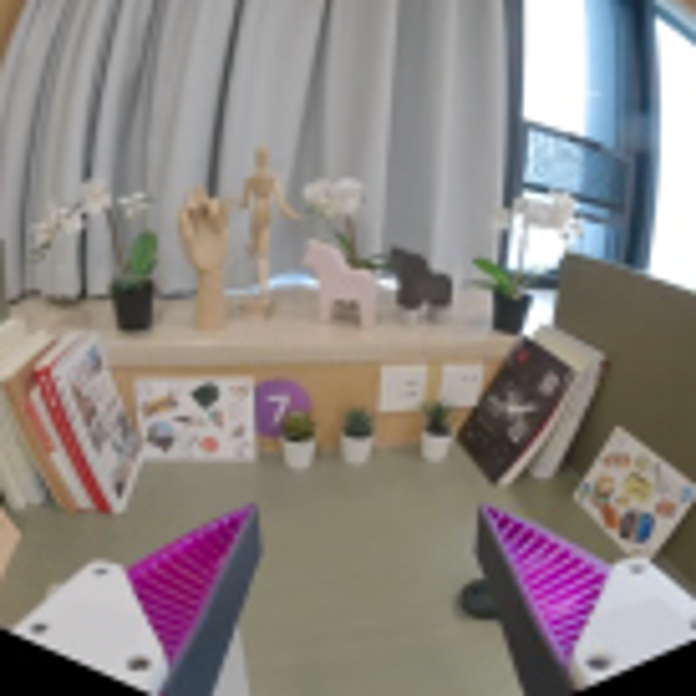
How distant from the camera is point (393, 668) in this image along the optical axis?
1.254 ft

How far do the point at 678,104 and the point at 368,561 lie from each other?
2092mm

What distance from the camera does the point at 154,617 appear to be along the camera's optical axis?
8.2cm

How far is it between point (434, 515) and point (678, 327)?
46.4 centimetres

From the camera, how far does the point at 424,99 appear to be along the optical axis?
3.290ft

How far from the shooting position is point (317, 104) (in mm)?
990

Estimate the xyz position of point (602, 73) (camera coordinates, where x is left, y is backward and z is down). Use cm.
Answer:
(-95.1, -122.5, -103.4)

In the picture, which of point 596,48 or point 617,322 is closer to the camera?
point 617,322

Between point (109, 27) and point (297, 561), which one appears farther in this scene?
point (109, 27)

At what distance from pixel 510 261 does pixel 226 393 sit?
0.981 m

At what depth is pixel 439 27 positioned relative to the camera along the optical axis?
93.3cm

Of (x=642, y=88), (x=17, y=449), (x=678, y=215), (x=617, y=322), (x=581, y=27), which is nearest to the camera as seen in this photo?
(x=17, y=449)

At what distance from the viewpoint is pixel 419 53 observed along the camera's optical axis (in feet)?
3.213

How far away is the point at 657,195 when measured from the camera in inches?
52.09

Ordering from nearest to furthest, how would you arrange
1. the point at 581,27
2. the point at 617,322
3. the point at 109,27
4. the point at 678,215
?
the point at 617,322, the point at 109,27, the point at 581,27, the point at 678,215

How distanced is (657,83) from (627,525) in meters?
1.658

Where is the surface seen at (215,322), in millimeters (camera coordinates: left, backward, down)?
(229, -747, -43)

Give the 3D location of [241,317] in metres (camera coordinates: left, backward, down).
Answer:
(0.203, -0.828, -0.058)

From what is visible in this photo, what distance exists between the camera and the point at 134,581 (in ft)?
0.311

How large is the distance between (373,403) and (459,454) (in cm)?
19.3

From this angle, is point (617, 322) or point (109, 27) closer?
point (617, 322)

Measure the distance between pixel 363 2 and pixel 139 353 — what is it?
99.7 centimetres

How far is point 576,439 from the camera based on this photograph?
738 mm
